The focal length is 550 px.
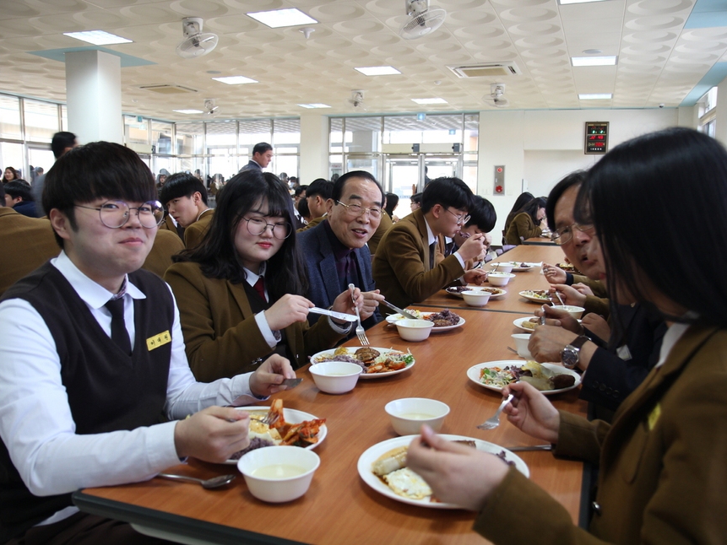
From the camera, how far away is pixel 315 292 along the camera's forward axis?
271cm

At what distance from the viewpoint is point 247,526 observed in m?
0.91

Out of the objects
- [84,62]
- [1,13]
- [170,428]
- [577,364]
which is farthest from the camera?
[84,62]

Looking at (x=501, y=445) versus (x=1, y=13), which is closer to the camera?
(x=501, y=445)

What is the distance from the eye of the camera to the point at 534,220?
299 inches

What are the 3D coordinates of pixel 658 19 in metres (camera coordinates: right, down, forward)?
(3.27, -2.80, 6.14)

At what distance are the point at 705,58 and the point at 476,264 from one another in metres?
5.79

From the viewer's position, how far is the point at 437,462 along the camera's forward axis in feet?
2.64

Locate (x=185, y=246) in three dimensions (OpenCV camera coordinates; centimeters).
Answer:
(-124, -18, 383)

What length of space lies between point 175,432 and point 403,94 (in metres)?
10.6

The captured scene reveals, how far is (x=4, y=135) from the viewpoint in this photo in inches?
459

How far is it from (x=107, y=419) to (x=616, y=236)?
116 cm

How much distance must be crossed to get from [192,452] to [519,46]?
749 cm

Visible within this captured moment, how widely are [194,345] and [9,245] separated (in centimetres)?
117

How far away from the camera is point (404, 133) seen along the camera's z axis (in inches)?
559

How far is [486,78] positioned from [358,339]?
26.8 feet

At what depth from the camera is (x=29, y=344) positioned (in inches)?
43.7

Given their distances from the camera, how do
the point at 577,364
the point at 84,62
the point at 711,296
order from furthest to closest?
1. the point at 84,62
2. the point at 577,364
3. the point at 711,296

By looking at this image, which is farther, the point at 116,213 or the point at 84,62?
the point at 84,62

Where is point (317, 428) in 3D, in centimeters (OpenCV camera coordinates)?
(-10, 35, 123)

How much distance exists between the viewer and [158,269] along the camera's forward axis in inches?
116

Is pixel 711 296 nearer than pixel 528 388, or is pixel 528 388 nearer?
pixel 711 296

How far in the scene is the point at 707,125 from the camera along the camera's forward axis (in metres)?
10.8
